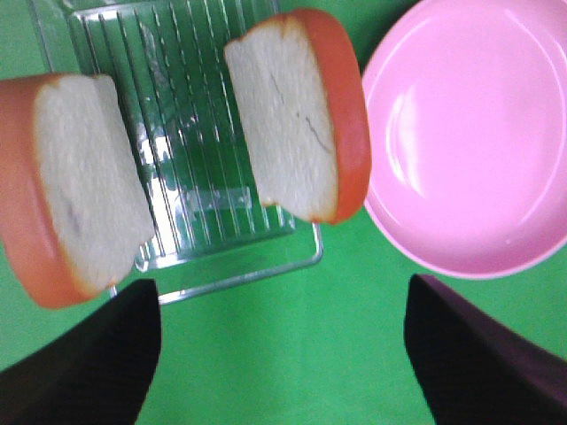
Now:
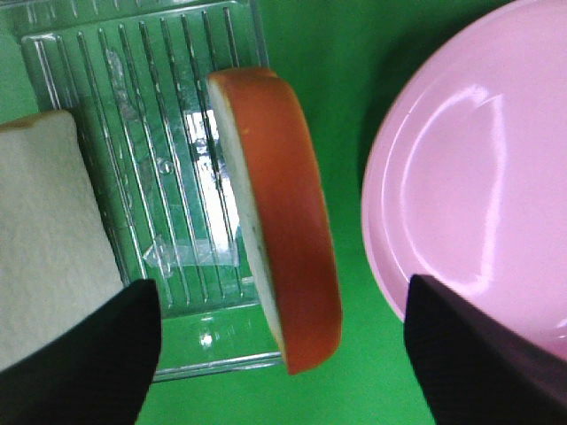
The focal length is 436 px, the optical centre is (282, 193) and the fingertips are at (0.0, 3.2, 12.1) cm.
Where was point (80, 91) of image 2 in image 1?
[118, 61]
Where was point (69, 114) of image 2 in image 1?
[111, 78]
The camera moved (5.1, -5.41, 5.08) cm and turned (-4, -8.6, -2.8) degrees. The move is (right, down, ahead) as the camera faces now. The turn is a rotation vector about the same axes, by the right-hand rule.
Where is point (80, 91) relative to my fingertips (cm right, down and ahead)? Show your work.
Match in image 1: (118, 61)
Lens distortion: small
Corrected for the turn = (118, 61) rotated by (4, 8.6, 2.8) degrees = (193, 27)
Disparity in x = 193 - 80 = 113 px
Pixels from centre = 193 - 282 = -89 px
Depth = (focal length * move right - pixels from centre * move ahead) / disparity = (436 * 5.1 - (-89) * 5.08) / 113 = (2223.6 - (-452.12)) / 113 = 2675.72 / 113 = 23.7 cm
Right of the camera ~ -10.8 cm
Down from the camera ~ -5.4 cm
From the fingertips = (right, down, depth) - fingertips = (-10.8, -5.4, 23.7) - (0.0, 3.2, 12.1) = (-10.8, -8.6, 11.6) cm
Between the fingers? no
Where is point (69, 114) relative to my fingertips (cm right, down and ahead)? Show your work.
Match in image 1: (111, 78)
Lens distortion: small
Corrected for the turn = (111, 78) rotated by (4, 8.6, 2.8) degrees = (186, 44)
Disparity in x = 186 - 69 = 117 px
Pixels from centre = 186 - 282 = -96 px
Depth = (focal length * move right - pixels from centre * move ahead) / disparity = (436 * 5.1 - (-96) * 5.08) / 117 = (2223.6 - (-487.68)) / 117 = 2711.28 / 117 = 23.2 cm
Right of the camera ~ -11.2 cm
Down from the camera ~ -4.1 cm
From the fingertips = (right, down, depth) - fingertips = (-11.2, -4.1, 23.2) - (0.0, 3.2, 12.1) = (-11.2, -7.3, 11.1) cm
Between the fingers? no
